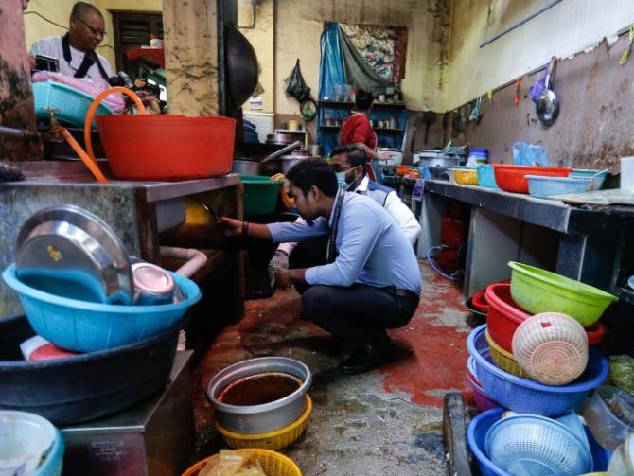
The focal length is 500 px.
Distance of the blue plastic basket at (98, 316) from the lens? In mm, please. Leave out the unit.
1131
